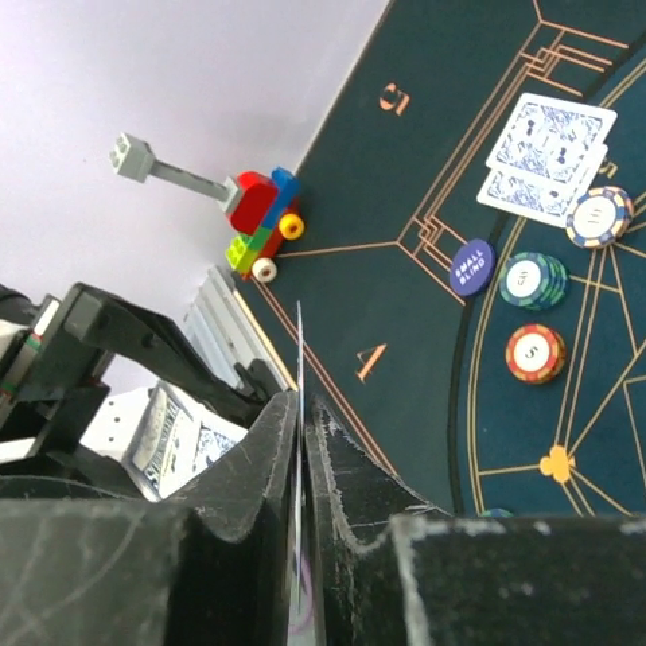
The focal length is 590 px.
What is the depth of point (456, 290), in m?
0.487
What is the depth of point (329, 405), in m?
0.588
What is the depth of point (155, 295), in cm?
82.5
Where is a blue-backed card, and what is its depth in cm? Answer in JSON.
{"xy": [553, 131], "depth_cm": 44.5}
